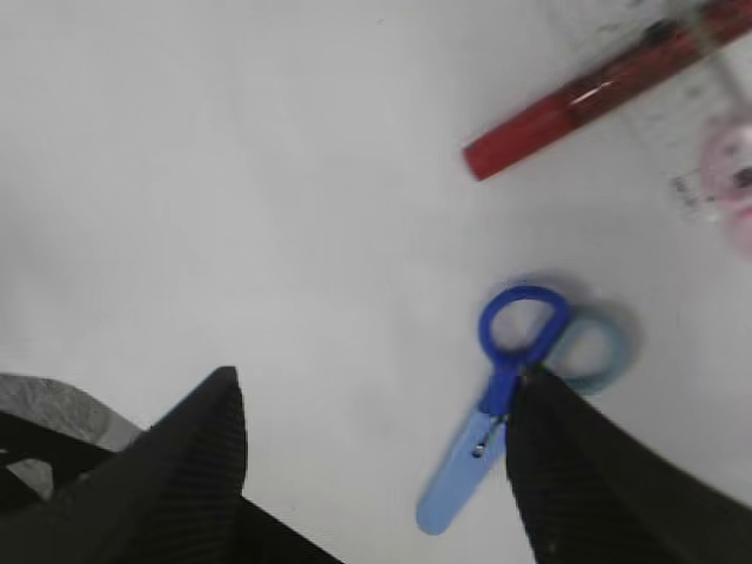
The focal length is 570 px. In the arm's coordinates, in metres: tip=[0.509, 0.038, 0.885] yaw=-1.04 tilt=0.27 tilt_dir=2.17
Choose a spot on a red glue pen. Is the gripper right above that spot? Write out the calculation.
Red glue pen: pixel (588, 99)
Where the gripper would land: (439, 219)
Error right in the picture ≈ 0.043 m
Error up in the picture ≈ 0.046 m
Picture right, in the arm's axes = (cos(yaw), sin(yaw)) = (cos(-1.04), sin(-1.04)) = (0.506, -0.862)
Picture up, in the arm's axes = (-sin(yaw), cos(yaw)) = (0.862, 0.506)
Move = error right · picture right + error up · picture up = 0.043 · (0.506, -0.862) + 0.046 · (0.862, 0.506) = (0.061, -0.014) m
Target = tip + move = (0.509, 0.038) + (0.061, -0.014) = (0.570, 0.024) m
Length of the move = √(0.061² + (-0.014)²) = 0.063 m
Lined up (within 0.02 m)? 0.063 ≥ 0.02, so no
